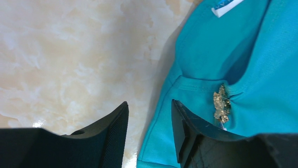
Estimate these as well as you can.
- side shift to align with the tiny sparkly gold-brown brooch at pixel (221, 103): 81 mm to the right
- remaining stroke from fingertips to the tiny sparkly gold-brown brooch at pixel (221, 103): 13 mm
